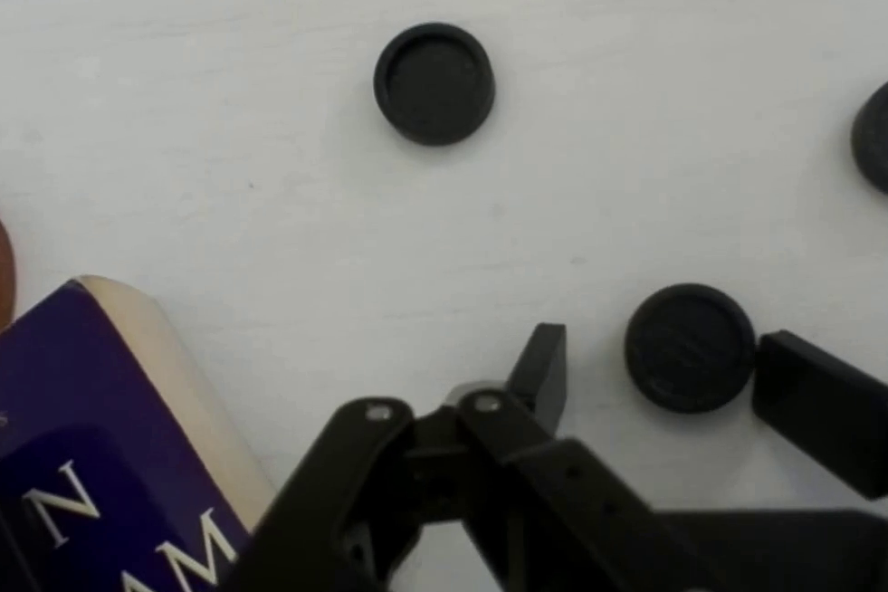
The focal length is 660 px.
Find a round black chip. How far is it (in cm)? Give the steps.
Location: (434, 74)
Opposite edges: (392, 40), (478, 126)
Size in the image = √((478 - 392)² + (126 - 40)²) = 122 px
Physical size ≈ 3.2 cm
Distance = focal length · physical size / size in the image = 660 · 3.2 / 122 = 17.3 cm
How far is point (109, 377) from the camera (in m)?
0.144
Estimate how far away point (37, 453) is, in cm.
14.2
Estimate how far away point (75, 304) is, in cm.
14.5
